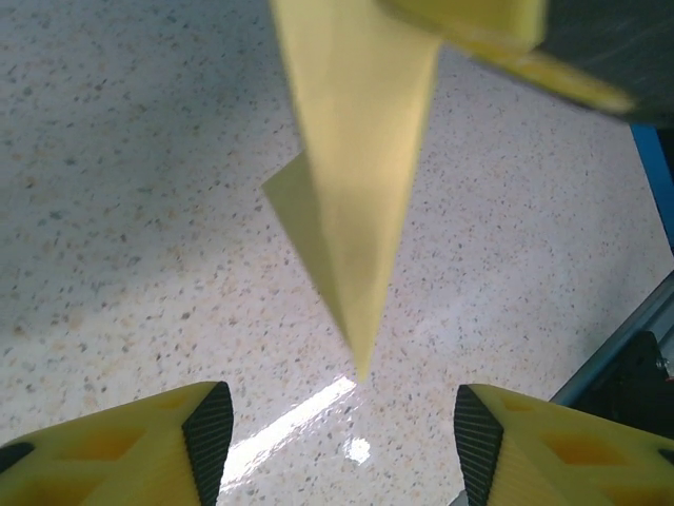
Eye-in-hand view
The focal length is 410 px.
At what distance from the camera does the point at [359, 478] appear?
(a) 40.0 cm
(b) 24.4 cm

(b) 24.4 cm

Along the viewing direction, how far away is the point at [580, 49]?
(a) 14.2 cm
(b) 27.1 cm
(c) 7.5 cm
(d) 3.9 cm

(c) 7.5 cm

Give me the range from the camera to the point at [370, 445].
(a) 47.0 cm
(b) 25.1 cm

(b) 25.1 cm

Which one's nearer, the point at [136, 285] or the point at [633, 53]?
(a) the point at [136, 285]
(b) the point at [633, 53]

(b) the point at [633, 53]

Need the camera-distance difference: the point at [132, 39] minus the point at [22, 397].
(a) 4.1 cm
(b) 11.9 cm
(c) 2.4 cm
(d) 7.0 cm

(a) 4.1 cm

